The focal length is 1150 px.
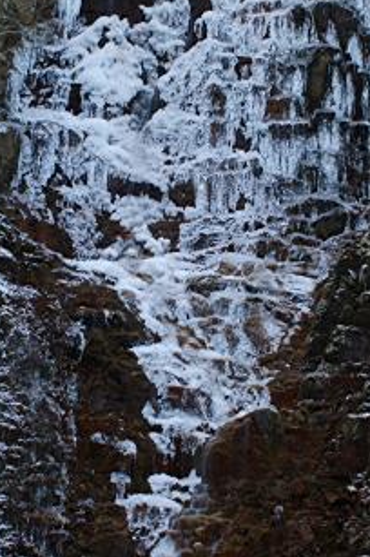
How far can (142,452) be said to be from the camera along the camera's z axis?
10765mm

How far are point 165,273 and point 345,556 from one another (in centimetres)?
506

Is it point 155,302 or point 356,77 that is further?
point 356,77

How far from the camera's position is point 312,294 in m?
13.2

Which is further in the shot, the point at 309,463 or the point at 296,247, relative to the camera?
the point at 296,247

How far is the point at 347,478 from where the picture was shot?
10017 mm

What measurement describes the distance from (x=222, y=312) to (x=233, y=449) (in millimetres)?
2700

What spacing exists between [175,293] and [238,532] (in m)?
3.97

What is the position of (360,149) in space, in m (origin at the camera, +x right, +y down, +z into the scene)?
(2.30, -1.69, 15.10)

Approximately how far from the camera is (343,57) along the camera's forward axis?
15.9 metres

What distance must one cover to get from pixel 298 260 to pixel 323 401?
3057mm

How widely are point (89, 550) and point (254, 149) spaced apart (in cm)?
690

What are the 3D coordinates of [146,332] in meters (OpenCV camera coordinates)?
(-0.42, 0.58, 12.37)

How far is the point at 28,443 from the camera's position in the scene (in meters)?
10.6

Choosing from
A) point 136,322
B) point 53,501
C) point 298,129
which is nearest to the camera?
point 53,501

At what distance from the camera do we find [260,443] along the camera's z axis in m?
10.5

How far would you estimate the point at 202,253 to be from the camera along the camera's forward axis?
1408cm

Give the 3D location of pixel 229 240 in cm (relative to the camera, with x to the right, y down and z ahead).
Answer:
(55, -47, 1426)

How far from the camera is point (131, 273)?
44.4 ft

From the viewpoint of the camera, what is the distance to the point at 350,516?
9.64m

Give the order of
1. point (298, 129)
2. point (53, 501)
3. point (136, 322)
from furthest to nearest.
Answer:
point (298, 129) > point (136, 322) > point (53, 501)

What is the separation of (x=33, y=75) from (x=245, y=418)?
740 cm

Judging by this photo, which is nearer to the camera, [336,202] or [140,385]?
[140,385]
